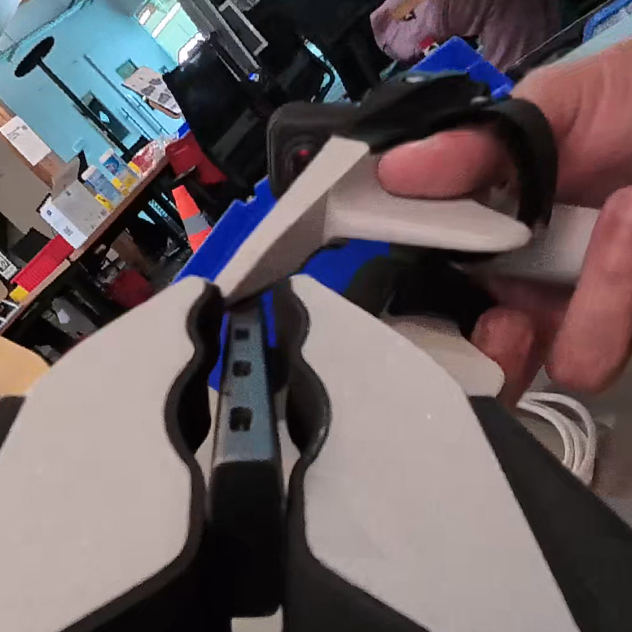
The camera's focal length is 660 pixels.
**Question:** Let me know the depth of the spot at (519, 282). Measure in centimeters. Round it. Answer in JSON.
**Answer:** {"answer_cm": 22}

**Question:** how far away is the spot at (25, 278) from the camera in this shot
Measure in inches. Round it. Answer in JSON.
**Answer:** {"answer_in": 123}

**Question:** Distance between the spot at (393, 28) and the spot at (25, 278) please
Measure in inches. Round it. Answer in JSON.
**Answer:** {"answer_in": 81}

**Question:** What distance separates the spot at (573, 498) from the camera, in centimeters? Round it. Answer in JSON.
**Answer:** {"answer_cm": 8}

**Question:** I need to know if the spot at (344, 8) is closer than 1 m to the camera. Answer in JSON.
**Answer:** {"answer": false}

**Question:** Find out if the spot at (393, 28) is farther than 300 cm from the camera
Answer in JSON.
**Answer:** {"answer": false}

